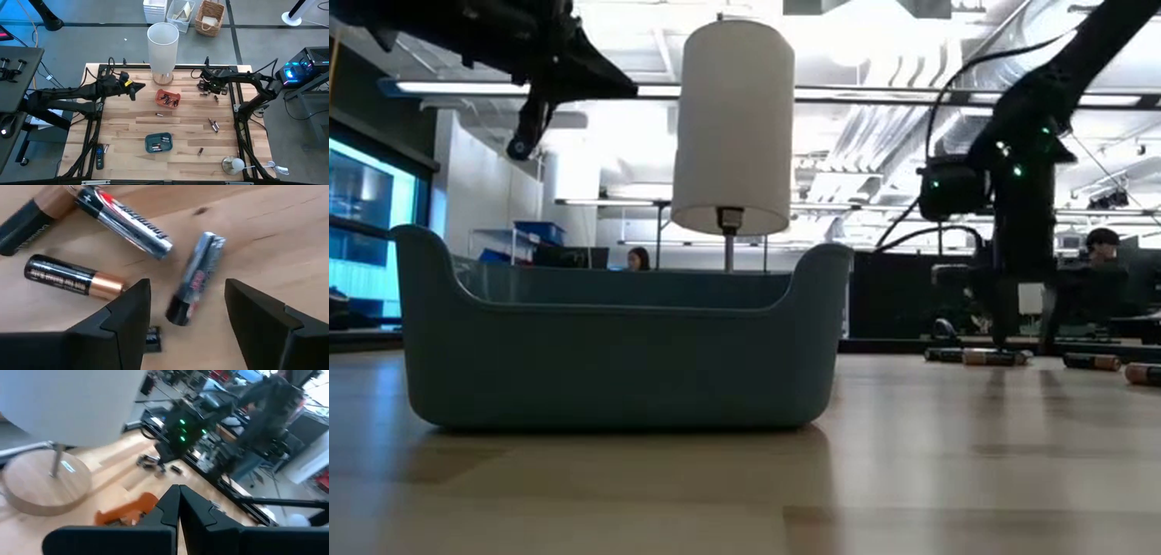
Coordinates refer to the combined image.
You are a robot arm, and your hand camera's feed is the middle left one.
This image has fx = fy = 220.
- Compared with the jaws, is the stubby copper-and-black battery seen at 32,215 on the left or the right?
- The stubby copper-and-black battery seen at 32,215? left.
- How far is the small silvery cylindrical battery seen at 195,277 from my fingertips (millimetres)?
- 9 mm, roughly.
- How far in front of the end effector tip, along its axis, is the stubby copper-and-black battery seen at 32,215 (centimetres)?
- Looks like 0.9 cm.
